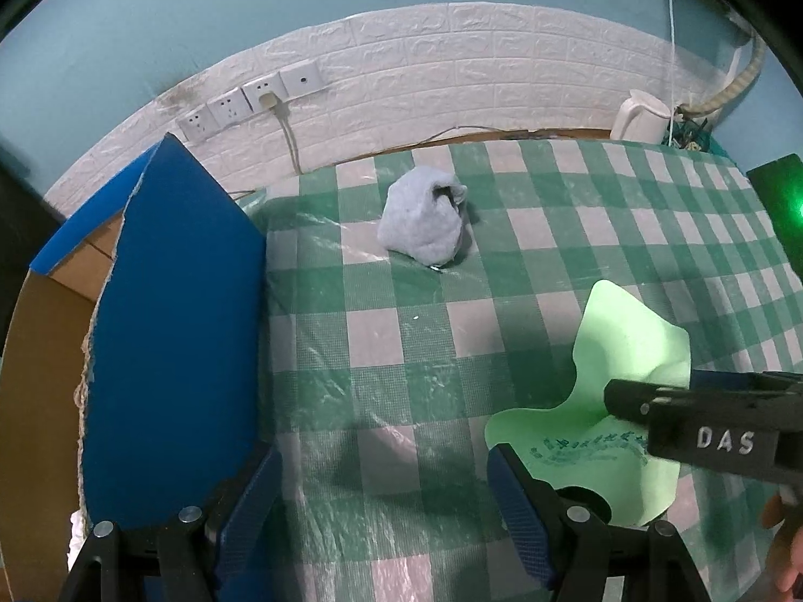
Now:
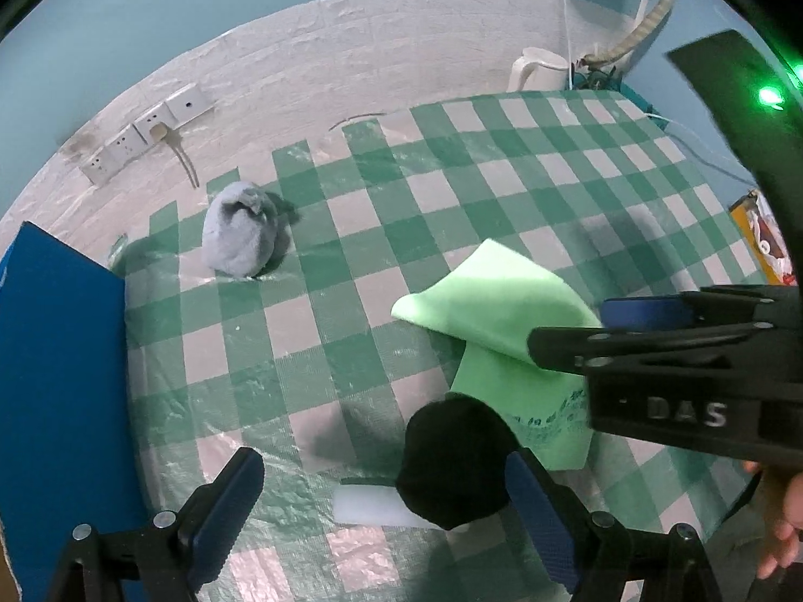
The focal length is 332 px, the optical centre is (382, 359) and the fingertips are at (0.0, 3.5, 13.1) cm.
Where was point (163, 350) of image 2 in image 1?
[320, 324]
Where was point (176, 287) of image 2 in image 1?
[338, 258]
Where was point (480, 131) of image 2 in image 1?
[632, 177]
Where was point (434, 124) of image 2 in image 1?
[596, 161]
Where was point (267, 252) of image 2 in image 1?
[457, 246]
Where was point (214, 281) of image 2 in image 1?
[387, 261]
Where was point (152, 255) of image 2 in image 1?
[304, 217]
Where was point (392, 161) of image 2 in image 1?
[562, 187]
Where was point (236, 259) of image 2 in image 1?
[430, 245]
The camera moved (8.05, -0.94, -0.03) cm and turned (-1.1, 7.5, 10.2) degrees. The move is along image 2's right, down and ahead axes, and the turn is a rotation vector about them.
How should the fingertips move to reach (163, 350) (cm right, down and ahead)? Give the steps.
Same point in image 1: (320, 324)
Lens distortion: too large to triangulate
Depth ~ 18.5 cm
Right of the camera ~ -14.5 cm
Down from the camera ~ -0.5 cm
From the fingertips = (right, down, depth) - fingertips = (-14.5, -0.5, 18.5) - (0.0, 3.5, 13.1) = (-14.5, -4.0, 5.4) cm
Between the fingers? no
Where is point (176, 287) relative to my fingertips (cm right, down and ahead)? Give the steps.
Same point in image 1: (338, 258)
Lens distortion: too large to triangulate
Depth ~ 20.1 cm
Right of the camera ~ -14.8 cm
Down from the camera ~ -5.1 cm
From the fingertips = (right, down, depth) - fingertips = (-14.8, -5.1, 20.1) - (0.0, 3.5, 13.1) = (-14.8, -8.6, 7.0) cm
Between the fingers? no
